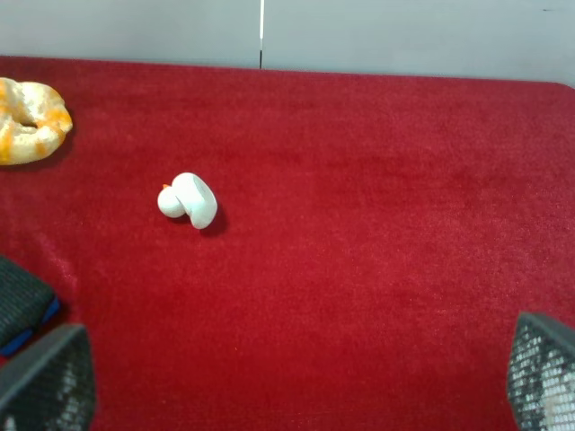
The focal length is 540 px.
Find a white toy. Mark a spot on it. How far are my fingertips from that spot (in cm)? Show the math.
Where the fingertips would meet: pixel (306, 357), depth ≈ 12.0 cm
White toy: pixel (189, 197), depth ≈ 46.9 cm
Forward = object depth − fingertip depth = 46.9 − 12.0 = 34.9 cm
Right of the fingertips ≈ -8.8 cm
Down from the fingertips ≈ -4.9 cm
Distance = √(forward² + right² + down²) = √(34.9² + (-8.8)² + (-4.9)²) = 36.3 cm
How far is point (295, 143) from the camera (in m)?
0.58
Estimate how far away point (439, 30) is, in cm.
66.4
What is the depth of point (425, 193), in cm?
54.2
